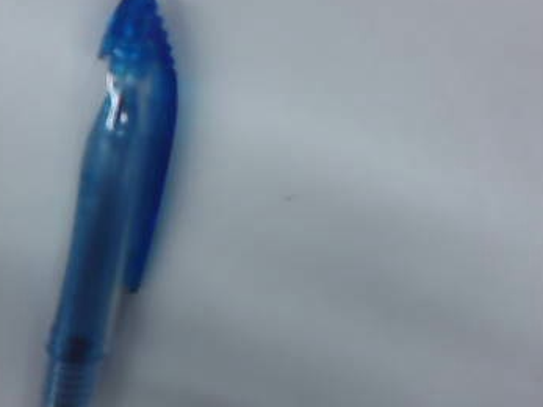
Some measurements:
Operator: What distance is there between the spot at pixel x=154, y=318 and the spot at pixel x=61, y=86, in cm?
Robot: 4.9 centimeters
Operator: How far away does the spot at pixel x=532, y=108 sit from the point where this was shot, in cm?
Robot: 13.3 centimeters
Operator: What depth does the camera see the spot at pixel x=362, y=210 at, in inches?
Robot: 5.4 inches
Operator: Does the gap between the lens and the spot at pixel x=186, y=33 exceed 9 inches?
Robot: no
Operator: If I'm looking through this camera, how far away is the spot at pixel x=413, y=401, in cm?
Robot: 14.9 centimeters
